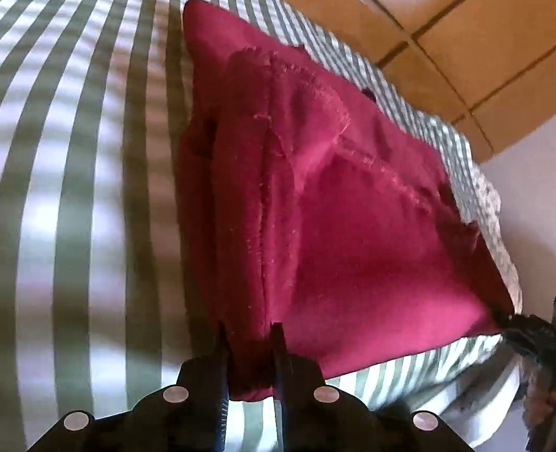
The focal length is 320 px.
**How much distance separates the camera from pixel 16,95 in mm?**
118

**How much distance separates the camera from pixel 173,144 in mm?**
176

**How much distance separates the camera from pixel 512,112 in mm?**
902

**How much distance separates the camera from pixel 171,318 in mm?**
122

**How much distance separates the camera from pixel 143,125 in mm?**
168

**How much distance separates the camera from pixel 2,156 in mm?**
100

**Roughly how far is pixel 173,144 from pixel 171,318 in the actual scene in mm?**
102

